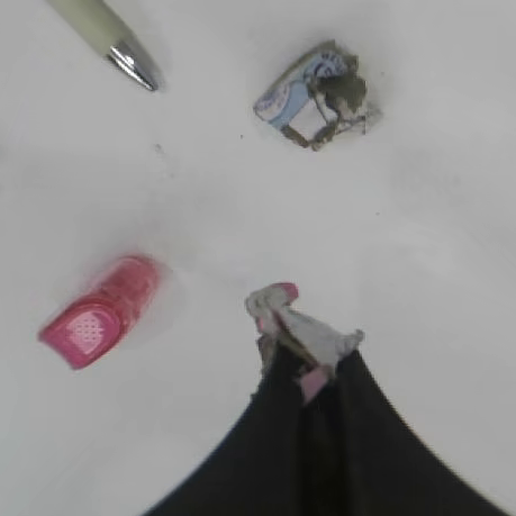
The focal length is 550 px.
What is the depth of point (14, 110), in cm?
18.4
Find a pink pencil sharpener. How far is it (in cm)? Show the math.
Pixel: (96, 320)
Edge pixels: (60, 353), (157, 265)
Size in pixels = sqrt((157 - 60)^2 + (353 - 265)^2) = 131 px
Physical size ≈ 4.4 cm
Depth = focal length * physical size / size in pixels = 550 * 4.4 / 131 = 18.5 cm
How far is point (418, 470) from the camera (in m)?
0.07
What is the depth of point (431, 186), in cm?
19.8
